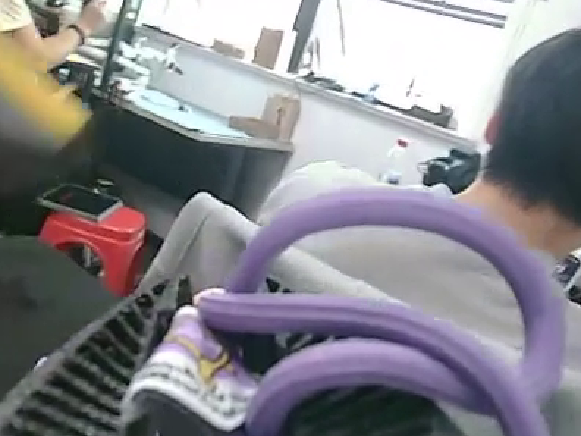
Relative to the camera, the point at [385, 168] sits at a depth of 268 cm.
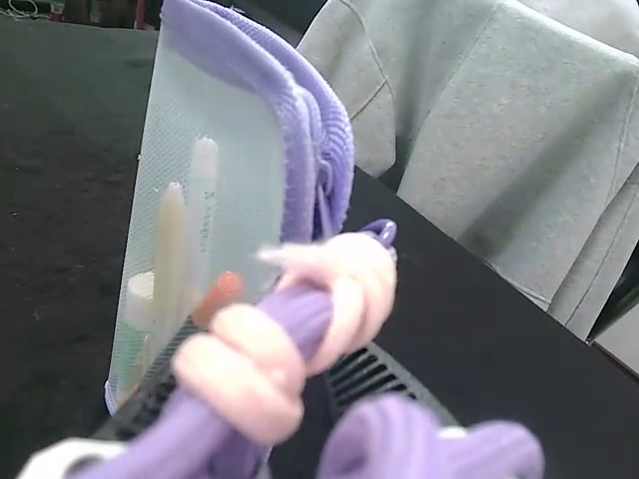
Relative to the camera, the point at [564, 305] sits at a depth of 66 cm.
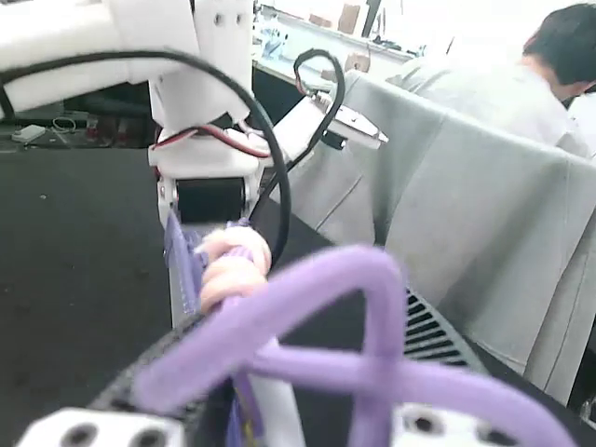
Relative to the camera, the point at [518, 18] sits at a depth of 220 cm.
